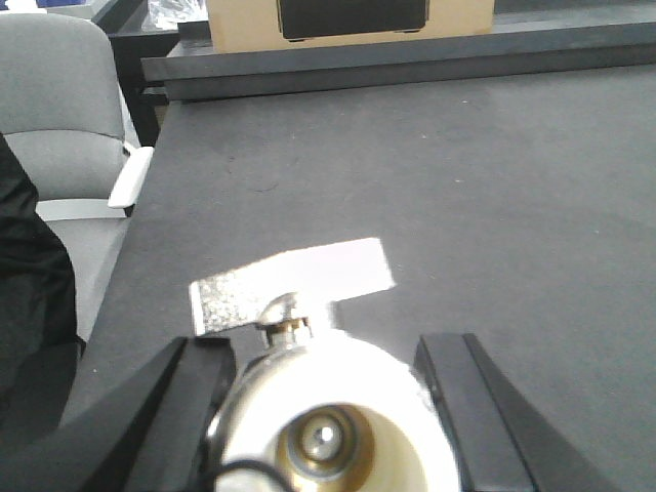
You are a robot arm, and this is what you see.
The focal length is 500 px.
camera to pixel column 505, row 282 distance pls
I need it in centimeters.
54.0 centimeters
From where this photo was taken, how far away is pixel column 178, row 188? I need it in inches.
27.9 inches
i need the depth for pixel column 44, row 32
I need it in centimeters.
104.7 centimeters
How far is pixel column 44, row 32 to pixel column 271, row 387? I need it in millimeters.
1181 millimeters
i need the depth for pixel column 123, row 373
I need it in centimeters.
48.3 centimeters
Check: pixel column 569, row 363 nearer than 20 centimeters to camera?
no
